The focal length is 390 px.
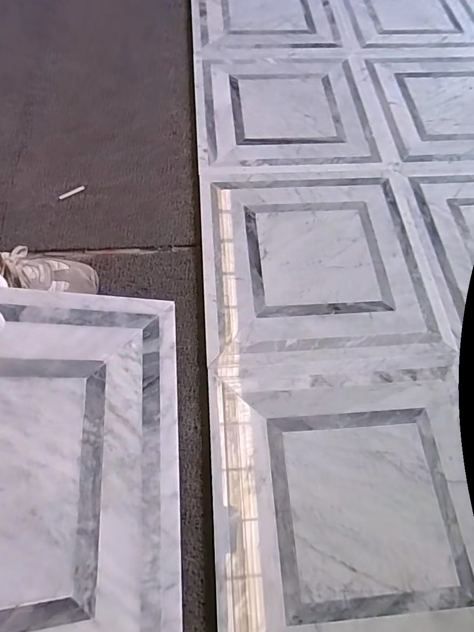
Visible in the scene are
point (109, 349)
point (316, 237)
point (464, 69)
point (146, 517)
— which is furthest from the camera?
point (464, 69)

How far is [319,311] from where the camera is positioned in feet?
2.126

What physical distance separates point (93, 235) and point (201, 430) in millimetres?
401

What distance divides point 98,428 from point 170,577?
16.4 cm

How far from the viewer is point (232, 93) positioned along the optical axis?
2.915ft

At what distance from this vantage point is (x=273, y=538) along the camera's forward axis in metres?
0.501

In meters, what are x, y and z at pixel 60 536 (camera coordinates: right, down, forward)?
(-0.165, 0.206, 0.366)

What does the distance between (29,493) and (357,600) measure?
39.7cm

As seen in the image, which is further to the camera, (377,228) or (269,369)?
(377,228)

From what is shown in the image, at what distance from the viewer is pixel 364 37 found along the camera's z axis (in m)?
1.020

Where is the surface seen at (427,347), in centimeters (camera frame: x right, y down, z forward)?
(30.5, 5.0, 62.9)

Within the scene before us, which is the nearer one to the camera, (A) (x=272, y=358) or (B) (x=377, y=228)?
(A) (x=272, y=358)

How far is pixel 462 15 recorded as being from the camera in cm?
111.5

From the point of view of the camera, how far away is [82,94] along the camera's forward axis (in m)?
0.930

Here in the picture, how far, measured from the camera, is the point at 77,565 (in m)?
0.365

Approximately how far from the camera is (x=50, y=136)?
0.825 metres

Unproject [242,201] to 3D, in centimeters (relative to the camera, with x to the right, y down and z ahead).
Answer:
(1.0, -21.8, 74.6)

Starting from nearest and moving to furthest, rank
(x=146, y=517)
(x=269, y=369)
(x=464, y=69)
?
(x=146, y=517) → (x=269, y=369) → (x=464, y=69)

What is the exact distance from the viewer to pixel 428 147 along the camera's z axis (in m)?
0.835

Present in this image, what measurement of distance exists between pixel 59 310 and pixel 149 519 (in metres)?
0.246

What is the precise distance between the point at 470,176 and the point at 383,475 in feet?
2.098

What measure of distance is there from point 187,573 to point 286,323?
0.371m

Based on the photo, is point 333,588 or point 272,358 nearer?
point 333,588
